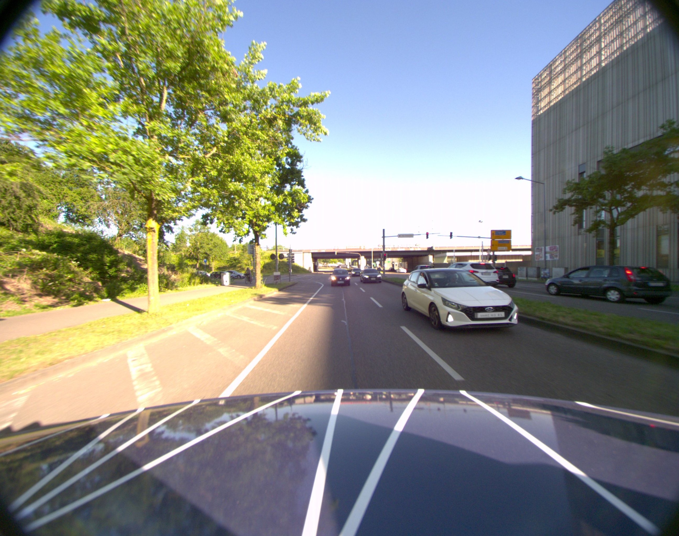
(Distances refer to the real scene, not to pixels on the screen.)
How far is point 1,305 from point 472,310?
51.4ft

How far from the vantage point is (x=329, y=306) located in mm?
10441

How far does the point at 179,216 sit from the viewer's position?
8.19m

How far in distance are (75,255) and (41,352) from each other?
1089 centimetres

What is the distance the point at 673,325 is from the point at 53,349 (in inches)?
584

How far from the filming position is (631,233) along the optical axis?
21.9m

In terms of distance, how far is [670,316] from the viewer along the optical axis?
726cm

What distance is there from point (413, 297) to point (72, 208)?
2755cm

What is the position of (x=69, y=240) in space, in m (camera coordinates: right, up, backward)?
(-14.85, 1.66, -13.07)

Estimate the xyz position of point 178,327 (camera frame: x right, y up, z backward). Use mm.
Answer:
(-4681, -1646, -6860)

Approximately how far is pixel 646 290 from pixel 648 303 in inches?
43.4

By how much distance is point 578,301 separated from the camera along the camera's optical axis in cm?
1066

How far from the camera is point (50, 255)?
11.6 m

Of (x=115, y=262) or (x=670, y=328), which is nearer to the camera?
(x=670, y=328)

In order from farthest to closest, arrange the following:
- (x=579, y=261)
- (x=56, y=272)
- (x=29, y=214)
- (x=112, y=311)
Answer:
(x=579, y=261) > (x=29, y=214) > (x=56, y=272) > (x=112, y=311)

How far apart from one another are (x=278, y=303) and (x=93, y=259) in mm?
10450

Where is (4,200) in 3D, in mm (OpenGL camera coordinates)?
(-17071, 3553, -12116)

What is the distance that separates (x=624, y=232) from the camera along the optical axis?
73.4 ft

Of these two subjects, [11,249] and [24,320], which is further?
[11,249]

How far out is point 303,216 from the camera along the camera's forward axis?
17814mm

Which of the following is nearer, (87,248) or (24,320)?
(24,320)

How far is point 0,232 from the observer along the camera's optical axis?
11.3m

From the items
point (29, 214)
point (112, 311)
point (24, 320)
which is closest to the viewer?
point (24, 320)
